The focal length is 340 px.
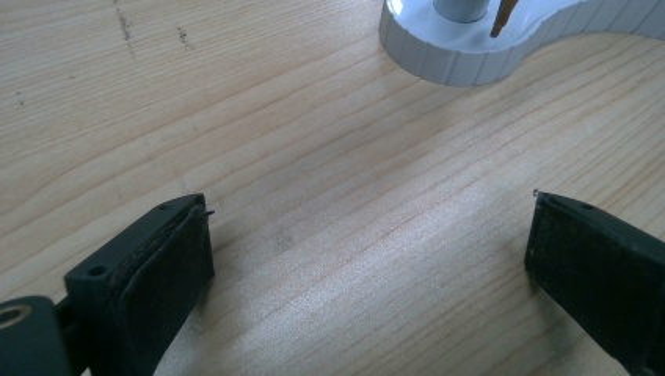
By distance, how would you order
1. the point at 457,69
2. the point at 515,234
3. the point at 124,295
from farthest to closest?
the point at 457,69, the point at 515,234, the point at 124,295

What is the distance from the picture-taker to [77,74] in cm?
12.9

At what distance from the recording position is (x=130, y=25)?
141 mm

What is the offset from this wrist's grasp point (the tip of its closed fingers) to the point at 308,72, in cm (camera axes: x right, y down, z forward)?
(-1.9, -5.1, 1.5)

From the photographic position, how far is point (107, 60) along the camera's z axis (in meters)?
0.132

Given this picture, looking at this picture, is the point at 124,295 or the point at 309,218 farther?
the point at 309,218

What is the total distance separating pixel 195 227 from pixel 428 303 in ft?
0.205

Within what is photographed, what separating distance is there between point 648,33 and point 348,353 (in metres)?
0.168

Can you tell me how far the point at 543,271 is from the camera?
0.081m

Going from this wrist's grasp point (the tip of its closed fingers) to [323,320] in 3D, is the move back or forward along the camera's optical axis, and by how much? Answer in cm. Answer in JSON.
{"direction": "back", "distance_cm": 2.4}

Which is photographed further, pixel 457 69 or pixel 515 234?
pixel 457 69

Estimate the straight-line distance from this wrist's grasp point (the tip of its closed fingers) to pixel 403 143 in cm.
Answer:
2.7

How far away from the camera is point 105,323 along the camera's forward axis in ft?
0.177

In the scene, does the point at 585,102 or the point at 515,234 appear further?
the point at 585,102

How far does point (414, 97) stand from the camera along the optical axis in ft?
0.404

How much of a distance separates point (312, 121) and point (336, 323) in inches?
2.61

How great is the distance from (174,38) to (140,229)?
0.338ft

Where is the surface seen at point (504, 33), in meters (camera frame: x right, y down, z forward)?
(0.060, -0.054, 0.118)

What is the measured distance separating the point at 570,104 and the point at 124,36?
0.174 meters

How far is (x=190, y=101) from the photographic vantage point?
123 millimetres

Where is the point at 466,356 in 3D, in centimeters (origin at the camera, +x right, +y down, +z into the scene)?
(3.4, 4.2, 8.5)

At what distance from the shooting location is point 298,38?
137mm

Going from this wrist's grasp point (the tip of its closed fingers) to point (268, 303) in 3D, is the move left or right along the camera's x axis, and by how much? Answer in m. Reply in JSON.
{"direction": "left", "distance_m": 0.027}

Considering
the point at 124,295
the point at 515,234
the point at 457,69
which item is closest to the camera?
the point at 124,295

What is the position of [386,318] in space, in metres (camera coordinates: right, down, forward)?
(0.014, 0.034, 0.089)

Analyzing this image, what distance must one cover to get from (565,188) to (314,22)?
4.42 inches

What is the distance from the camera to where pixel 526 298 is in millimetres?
91
